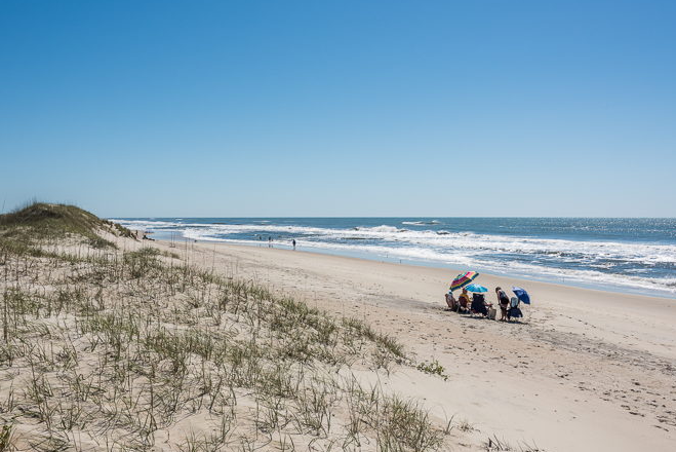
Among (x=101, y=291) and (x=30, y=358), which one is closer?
(x=30, y=358)

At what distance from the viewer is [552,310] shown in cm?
1610

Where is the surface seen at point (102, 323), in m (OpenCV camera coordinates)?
(-3.77, 1.56, 5.84)

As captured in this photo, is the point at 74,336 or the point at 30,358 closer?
the point at 30,358

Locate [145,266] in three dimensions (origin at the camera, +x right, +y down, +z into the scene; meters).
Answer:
(-5.57, 1.19, 10.65)

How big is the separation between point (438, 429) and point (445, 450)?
0.43 metres

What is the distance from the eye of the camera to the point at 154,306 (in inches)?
302

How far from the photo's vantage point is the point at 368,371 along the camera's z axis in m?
6.17

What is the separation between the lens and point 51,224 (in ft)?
63.6

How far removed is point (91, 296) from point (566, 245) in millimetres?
56308

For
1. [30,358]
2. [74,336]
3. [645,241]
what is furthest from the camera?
[645,241]

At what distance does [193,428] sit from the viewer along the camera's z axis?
11.6 feet

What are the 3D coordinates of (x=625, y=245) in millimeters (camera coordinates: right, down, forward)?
(38805, 2728, 52140)

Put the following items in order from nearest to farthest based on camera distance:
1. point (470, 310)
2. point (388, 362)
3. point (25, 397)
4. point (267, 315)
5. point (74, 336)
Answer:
point (25, 397), point (74, 336), point (388, 362), point (267, 315), point (470, 310)

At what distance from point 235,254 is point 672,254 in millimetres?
45176

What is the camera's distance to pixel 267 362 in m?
5.65

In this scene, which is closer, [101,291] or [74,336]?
[74,336]

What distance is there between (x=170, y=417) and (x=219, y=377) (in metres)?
0.98

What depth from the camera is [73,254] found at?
12439 millimetres

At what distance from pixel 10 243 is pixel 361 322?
39.2ft

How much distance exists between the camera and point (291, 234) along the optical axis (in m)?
75.8

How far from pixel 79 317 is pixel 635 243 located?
219 feet

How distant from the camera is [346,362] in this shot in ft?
20.7
